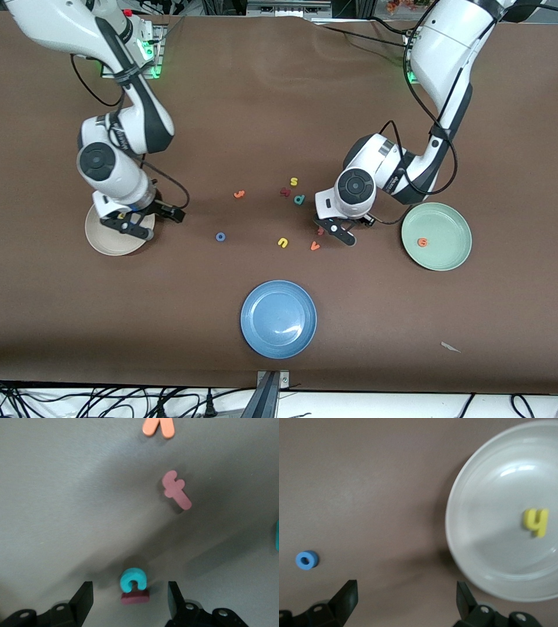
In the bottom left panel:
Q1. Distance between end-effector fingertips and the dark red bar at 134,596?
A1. 0.9 centimeters

